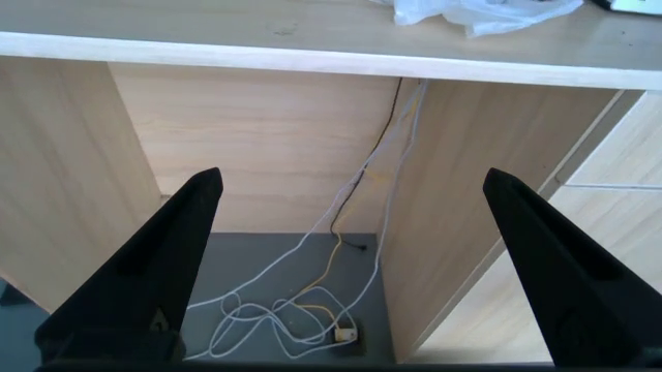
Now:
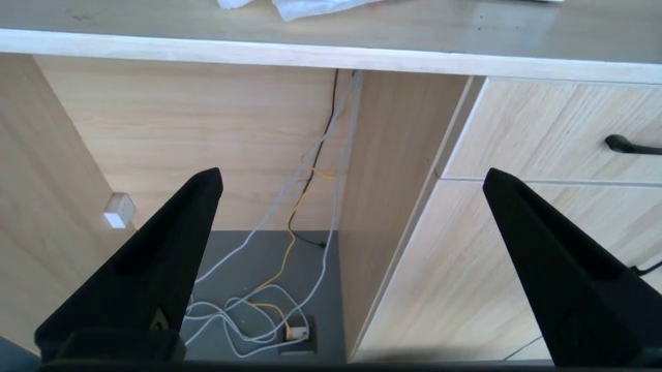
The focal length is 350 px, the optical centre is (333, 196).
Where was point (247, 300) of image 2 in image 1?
[294, 301]
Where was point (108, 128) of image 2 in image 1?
[167, 132]
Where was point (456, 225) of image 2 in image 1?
hidden
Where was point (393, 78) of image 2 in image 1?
[480, 86]
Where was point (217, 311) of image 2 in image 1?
[266, 313]
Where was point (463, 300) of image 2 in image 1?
hidden
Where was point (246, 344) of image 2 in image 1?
[297, 345]
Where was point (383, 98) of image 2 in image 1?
[462, 106]
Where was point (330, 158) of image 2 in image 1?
[380, 162]
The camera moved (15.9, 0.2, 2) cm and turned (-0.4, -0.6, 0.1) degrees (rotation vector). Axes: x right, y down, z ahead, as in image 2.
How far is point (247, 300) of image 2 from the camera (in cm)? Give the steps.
Same point in image 1: (294, 301)
Lens distortion: small
Corrected for the turn = (294, 301) rotated by (0.4, 0.6, -0.1) degrees = (298, 298)
Parallax in x = 298 - 247 = 51 px
Pixels from centre = 298 - 333 = -35 px
Depth = (focal length * move right - pixels from centre * move ahead) / parallax = (350 * 15.9 - (-35) * 2) / 51 = (5565 - (-70)) / 51 = 5635 / 51 = 110.5 cm
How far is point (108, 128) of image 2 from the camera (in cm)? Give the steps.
Same point in image 1: (167, 132)
Lens distortion: small
Corrected for the turn = (167, 132) rotated by (0.4, 0.6, -0.1) degrees = (171, 130)
Parallax in x = 171 - 108 = 63 px
Pixels from centre = 171 - 333 = -162 px
Depth = (focal length * move right - pixels from centre * move ahead) / parallax = (350 * 15.9 - (-162) * 2) / 63 = (5565 - (-324)) / 63 = 5889 / 63 = 93.5 cm
